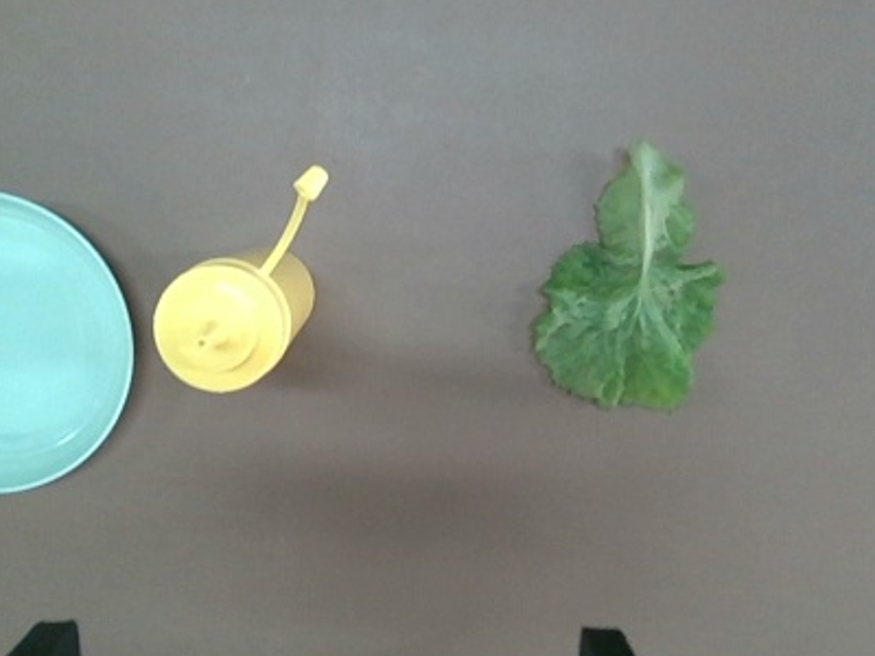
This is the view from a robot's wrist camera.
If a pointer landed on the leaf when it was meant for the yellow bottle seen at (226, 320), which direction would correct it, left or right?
Left.
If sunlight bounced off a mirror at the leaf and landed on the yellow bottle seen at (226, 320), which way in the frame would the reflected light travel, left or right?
Left.
